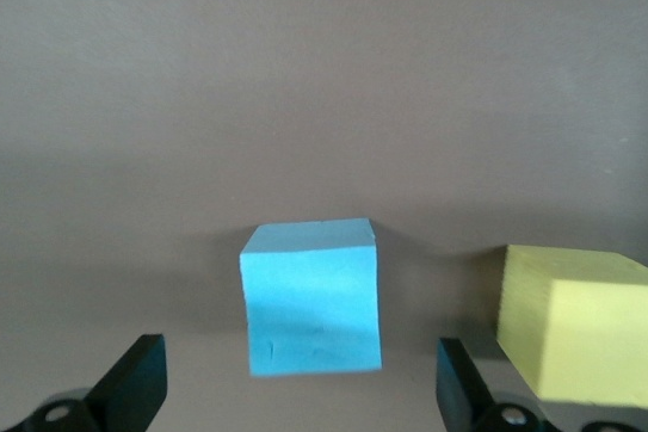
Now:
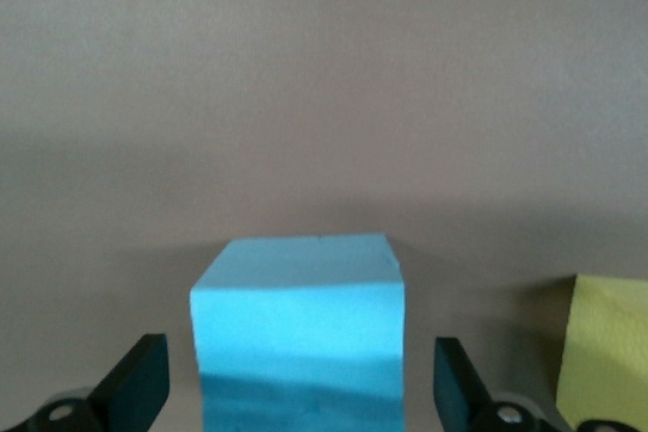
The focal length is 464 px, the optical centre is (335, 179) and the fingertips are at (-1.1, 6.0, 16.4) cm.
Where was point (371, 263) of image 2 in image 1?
[357, 235]
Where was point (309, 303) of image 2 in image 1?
[317, 260]
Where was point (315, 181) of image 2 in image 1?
[318, 182]
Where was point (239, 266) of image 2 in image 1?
[269, 239]
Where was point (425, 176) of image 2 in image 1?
[395, 176]
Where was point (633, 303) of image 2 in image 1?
[538, 261]
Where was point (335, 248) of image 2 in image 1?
[333, 228]
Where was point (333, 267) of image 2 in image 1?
[332, 239]
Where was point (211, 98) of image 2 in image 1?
[243, 124]
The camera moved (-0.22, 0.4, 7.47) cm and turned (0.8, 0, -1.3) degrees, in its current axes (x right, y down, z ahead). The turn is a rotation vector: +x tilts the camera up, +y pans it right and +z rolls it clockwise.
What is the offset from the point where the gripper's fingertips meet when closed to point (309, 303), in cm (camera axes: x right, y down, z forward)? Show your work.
Same point in image 1: (317, 260)
Lens distortion: small
Without the rotation = (317, 260) rotated by (-0.8, 0, 1.3) degrees = (315, 266)
Parallax in y = 266 - 303 = -37 px
Pixels from centre = 266 - 179 = 87 px
Depth = (focal length * move down - pixels from centre * move ahead) / parallax = (464 * 0.4 - 87 * 7.47) / (-37) = (185.6 - 649.89) / (-37) = -464.29 / (-37) = 12.5 cm
Right of the camera = (x - centre x) * depth / focal length = (309 - 335) * 12.5 / 464 = -0.7 cm
Down from the camera = (y - centre y) * depth / focal length = (303 - 179) * 12.5 / 464 = 3.3 cm
Offset = (right, down, depth) - fingertips = (-0.7, 3.3, 12.5) - (-1.1, 6.0, 16.4) = (0.4, -2.7, -3.9) cm
Between the fingers? no
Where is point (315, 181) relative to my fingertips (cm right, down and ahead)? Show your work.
Same point in image 1: (318, 182)
Lens distortion: small
Without the rotation = (318, 182) rotated by (-0.8, 0, 1.3) degrees = (318, 188)
Parallax in y = 188 - 181 = 7 px, too small to triangulate
Estimated depth ≈ 18.5 cm
Right of the camera = (x - centre x) * depth / focal length = (315 - 335) * 18.5 / 464 = -0.8 cm
Down from the camera = (y - centre y) * depth / focal length = (181 - 179) * 18.5 / 464 = 0.1 cm
Offset = (right, down, depth) - fingertips = (-0.8, 0.1, 18.5) - (-1.1, 6.0, 16.4) = (0.3, -5.9, 2.1) cm
Between the fingers? no
